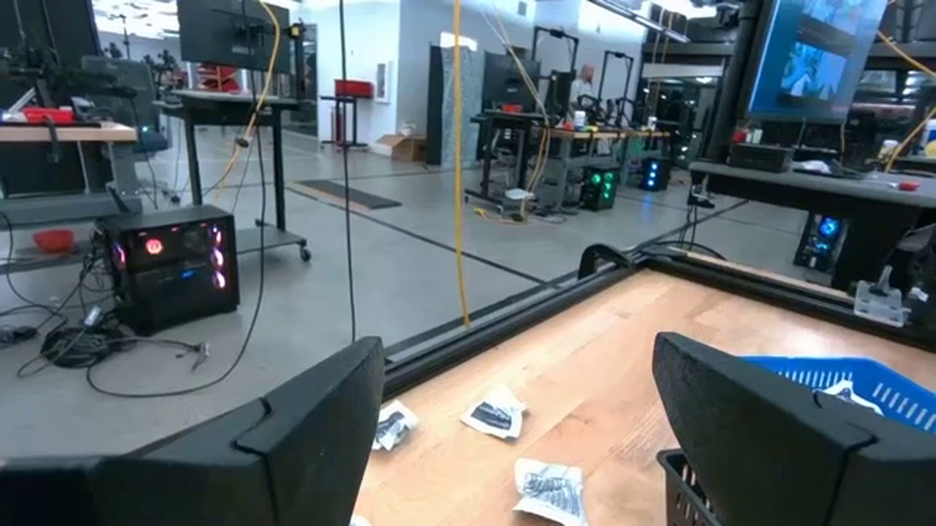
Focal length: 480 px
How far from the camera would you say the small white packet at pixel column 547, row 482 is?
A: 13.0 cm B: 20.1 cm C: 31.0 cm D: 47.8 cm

C: 31.0 cm

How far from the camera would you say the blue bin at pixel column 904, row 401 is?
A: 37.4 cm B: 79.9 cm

A: 37.4 cm

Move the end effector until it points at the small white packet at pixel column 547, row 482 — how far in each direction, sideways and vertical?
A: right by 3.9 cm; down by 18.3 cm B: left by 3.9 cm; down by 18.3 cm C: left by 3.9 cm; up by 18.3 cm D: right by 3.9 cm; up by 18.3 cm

A: right by 3.9 cm; down by 18.3 cm

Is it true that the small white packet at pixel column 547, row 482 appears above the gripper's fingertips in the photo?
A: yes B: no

B: no

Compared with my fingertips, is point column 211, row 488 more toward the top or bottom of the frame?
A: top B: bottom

B: bottom

